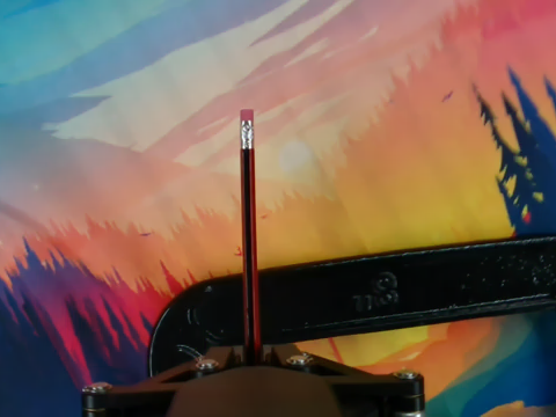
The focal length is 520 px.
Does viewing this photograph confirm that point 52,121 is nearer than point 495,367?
Yes

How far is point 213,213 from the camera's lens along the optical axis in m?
0.33

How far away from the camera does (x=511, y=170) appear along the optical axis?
0.33 m

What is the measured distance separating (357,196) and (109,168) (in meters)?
0.16

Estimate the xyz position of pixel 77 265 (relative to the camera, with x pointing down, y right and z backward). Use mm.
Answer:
(36, -127, -328)

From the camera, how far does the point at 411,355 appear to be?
34.2 centimetres

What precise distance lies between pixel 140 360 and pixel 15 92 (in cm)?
18.6

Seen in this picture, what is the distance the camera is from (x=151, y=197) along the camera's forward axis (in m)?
0.33

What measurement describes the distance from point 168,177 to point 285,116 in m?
0.08

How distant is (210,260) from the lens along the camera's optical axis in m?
0.33

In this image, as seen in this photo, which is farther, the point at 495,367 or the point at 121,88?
the point at 495,367

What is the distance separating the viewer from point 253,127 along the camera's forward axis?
0.33 metres

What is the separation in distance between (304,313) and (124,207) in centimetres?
13.1

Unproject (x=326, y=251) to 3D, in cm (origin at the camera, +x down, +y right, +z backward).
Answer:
(2.8, 3.1, -33.4)

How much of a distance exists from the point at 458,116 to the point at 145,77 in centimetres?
19.5

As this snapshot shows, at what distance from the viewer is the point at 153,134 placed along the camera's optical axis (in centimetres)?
32.6

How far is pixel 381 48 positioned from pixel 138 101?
0.15 meters

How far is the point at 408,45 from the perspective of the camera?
0.33 meters

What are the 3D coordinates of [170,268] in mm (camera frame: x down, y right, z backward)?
(38, -68, -331)

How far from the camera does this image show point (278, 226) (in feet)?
1.09
